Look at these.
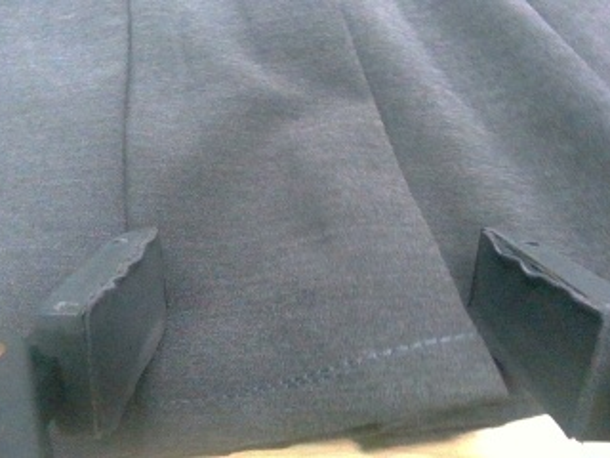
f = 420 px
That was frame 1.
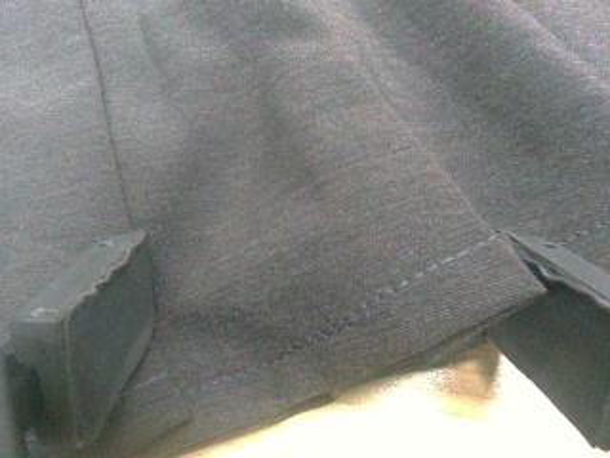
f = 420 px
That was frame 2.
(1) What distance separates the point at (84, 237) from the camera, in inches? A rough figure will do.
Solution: about 4 in
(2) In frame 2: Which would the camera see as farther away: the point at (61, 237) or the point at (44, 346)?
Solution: the point at (61, 237)
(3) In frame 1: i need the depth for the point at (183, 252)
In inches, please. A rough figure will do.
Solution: about 4 in
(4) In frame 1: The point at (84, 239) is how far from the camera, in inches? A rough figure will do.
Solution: about 5 in
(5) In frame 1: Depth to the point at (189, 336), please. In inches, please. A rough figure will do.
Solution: about 4 in
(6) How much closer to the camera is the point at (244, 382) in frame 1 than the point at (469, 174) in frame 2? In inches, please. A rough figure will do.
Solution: 1 in
